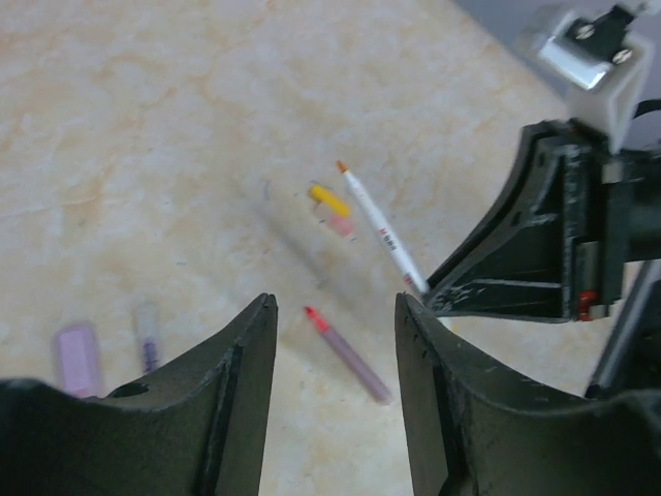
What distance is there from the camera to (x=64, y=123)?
1.255ft

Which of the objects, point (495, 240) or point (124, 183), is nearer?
point (495, 240)

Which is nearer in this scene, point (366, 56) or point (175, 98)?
point (175, 98)

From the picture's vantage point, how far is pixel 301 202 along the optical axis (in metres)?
0.422

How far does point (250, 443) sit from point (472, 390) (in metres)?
0.055

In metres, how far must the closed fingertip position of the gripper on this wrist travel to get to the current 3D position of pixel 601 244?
0.150

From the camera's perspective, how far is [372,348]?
0.389m

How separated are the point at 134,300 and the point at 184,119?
17.7cm

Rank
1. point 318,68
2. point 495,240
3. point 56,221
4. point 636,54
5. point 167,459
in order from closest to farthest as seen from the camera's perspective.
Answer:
point 167,459 → point 636,54 → point 495,240 → point 56,221 → point 318,68

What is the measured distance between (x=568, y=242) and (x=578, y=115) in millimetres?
63

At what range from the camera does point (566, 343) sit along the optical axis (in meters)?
0.454

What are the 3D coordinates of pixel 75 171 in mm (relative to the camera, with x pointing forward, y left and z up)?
(370, 211, 64)

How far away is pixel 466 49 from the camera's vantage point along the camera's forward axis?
1.909 feet

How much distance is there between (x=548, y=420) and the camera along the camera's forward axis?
0.138 feet

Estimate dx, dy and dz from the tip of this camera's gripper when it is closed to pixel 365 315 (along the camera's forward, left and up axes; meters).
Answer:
(0.250, -0.029, -0.041)

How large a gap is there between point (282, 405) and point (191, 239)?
15.6 cm

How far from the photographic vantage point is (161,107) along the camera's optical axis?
0.416 m

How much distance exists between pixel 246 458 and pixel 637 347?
1.670 feet

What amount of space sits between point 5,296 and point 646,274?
0.647 metres

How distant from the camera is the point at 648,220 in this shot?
0.216 metres

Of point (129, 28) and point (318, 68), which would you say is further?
point (318, 68)

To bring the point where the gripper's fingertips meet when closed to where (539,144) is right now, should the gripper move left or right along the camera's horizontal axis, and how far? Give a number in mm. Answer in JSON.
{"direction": "right", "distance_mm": 103}

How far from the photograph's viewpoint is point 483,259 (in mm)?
245

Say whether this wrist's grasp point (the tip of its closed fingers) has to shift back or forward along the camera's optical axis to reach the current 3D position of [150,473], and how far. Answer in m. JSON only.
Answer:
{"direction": "back", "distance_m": 0.093}

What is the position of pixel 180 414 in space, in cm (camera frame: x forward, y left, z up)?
(5.8, 2.0, -2.2)

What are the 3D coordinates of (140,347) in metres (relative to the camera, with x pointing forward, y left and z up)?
(0.335, 0.142, -0.075)

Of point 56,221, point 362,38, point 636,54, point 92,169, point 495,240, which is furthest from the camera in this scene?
point 362,38
